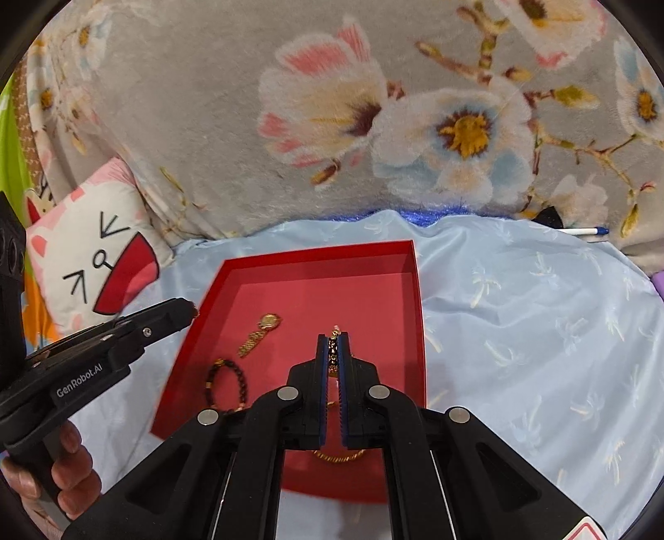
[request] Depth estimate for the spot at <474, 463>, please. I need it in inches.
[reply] 1.8in
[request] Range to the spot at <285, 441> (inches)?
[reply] 2.6in
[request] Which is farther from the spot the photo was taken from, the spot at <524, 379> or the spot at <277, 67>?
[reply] The spot at <277, 67>
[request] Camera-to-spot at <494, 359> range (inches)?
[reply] 7.9in
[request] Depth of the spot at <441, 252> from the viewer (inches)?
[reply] 11.0in
